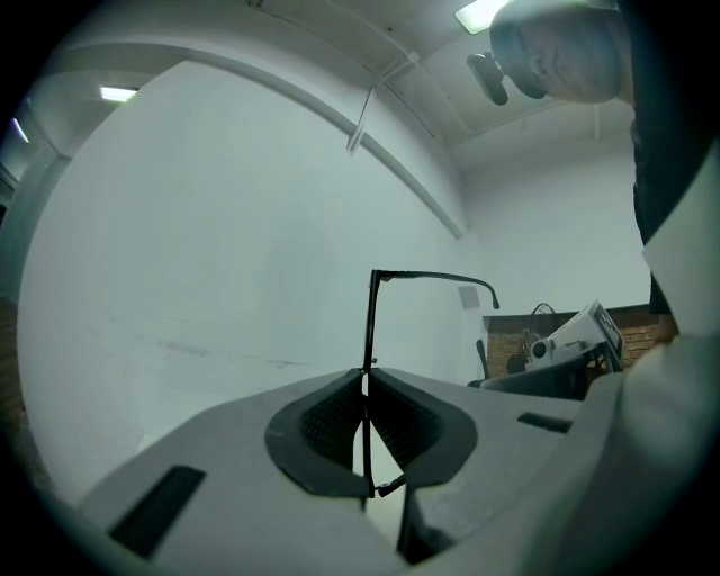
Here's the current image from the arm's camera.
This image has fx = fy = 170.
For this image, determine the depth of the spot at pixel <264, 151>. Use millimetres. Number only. 467
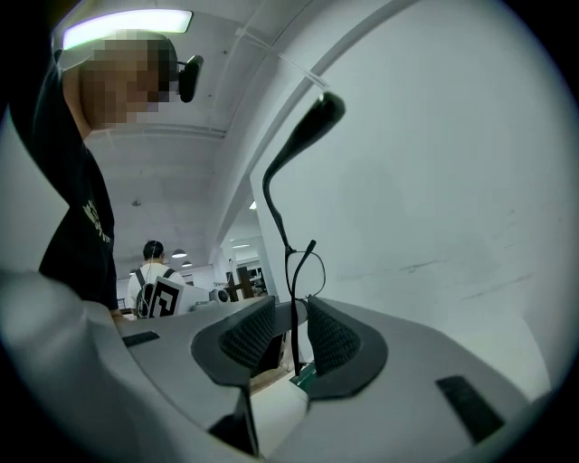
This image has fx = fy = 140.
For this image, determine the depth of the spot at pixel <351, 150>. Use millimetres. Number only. 511
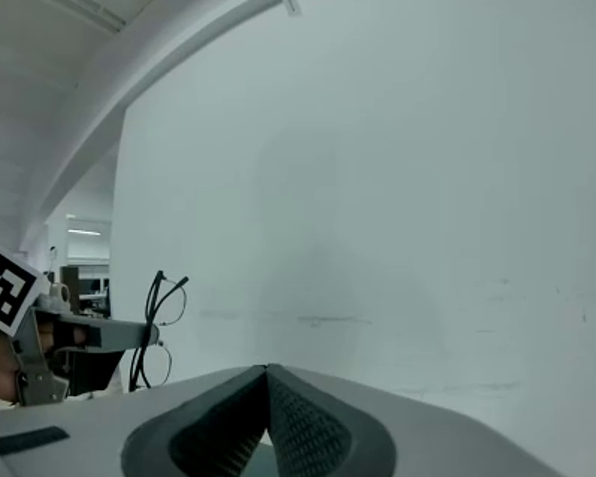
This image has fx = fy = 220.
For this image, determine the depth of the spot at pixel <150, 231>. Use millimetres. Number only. 758
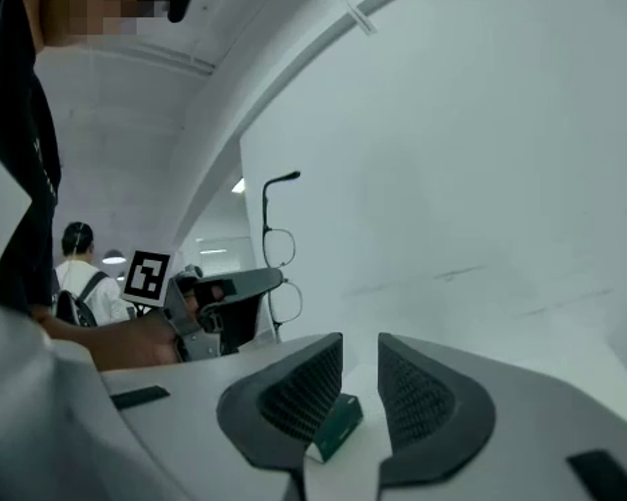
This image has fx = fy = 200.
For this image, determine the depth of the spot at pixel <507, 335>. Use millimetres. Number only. 354
